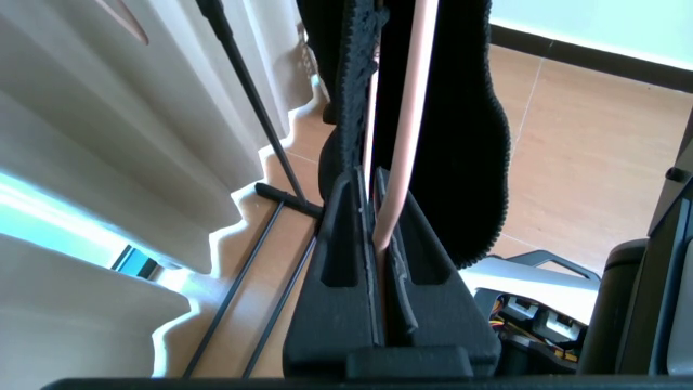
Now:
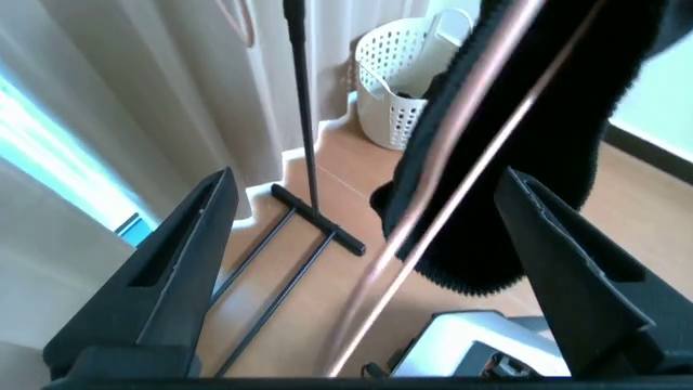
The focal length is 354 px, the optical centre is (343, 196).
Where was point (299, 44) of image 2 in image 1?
[227, 39]
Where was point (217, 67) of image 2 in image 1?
[162, 81]
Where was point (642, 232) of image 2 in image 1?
[627, 145]
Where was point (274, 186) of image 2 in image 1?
[258, 185]
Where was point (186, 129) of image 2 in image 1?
[149, 150]
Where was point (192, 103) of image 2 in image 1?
[148, 123]
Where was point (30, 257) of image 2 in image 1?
[29, 308]
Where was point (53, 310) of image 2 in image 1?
[67, 353]
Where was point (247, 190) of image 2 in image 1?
[232, 195]
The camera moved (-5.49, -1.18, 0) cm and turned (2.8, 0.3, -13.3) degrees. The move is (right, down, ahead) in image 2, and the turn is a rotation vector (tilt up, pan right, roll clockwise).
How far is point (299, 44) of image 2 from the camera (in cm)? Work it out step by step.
Same point in image 1: (227, 39)
Lens distortion: small
Corrected for the turn = (227, 39) rotated by (-2.8, -0.3, 13.3) degrees = (264, 37)
Disparity in x = 264 − 299 = -35 px
Pixels from centre = 264 − 343 = -79 px
Depth = (focal length × move right − pixels from centre × move ahead) / disparity = (354 × (-5.49) − (-79) × 0) / (-35) = (-1943.46 − 0) / (-35) = -1943.46 / (-35) = 55.5 cm
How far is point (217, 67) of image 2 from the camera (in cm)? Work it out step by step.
Same point in image 1: (162, 81)
Lens distortion: small
Corrected for the turn = (162, 81) rotated by (-2.8, -0.3, 13.3) degrees = (192, 62)
Disparity in x = 192 − 217 = -25 px
Pixels from centre = 192 − 343 = -151 px
Depth = (focal length × move right − pixels from centre × move ahead) / disparity = (354 × (-5.49) − (-151) × 0) / (-25) = (-1943.46 − 0) / (-25) = -1943.46 / (-25) = 77.7 cm
